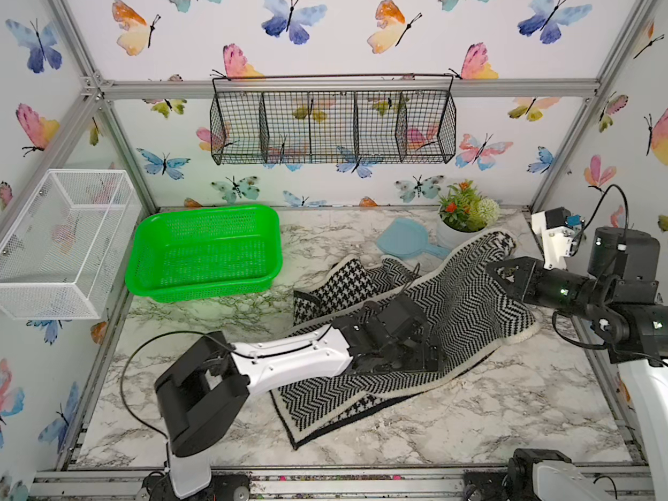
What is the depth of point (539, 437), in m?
0.828
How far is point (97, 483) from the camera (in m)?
0.781
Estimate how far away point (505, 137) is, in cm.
107.5
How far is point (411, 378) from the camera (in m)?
0.885
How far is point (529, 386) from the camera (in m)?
0.894
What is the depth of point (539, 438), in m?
0.825
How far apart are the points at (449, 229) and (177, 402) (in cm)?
77.4
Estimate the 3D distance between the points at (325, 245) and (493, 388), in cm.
55.0
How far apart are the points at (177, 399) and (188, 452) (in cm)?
6.1
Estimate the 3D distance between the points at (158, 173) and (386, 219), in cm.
67.9
